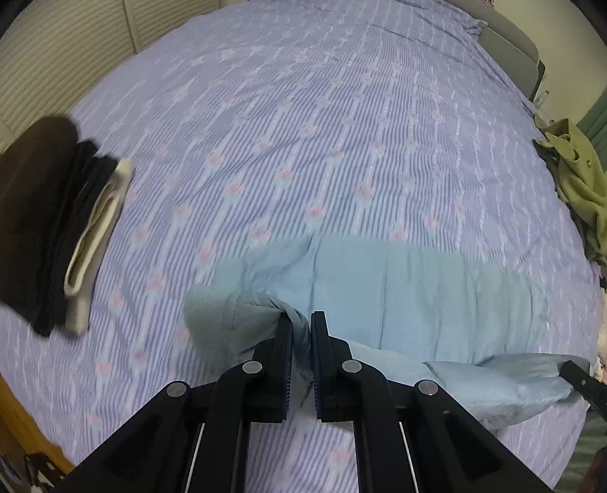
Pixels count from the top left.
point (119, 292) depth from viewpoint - 23 centimetres
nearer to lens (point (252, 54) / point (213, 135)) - point (213, 135)
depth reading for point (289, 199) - 29 centimetres
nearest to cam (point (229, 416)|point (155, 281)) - point (229, 416)
